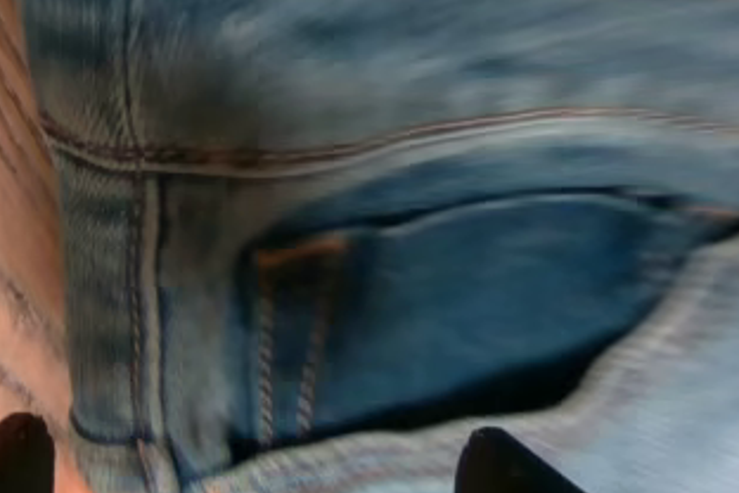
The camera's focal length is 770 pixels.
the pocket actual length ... 2.7in
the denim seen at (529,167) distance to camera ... 4.4in
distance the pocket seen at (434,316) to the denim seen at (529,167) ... 1.1in
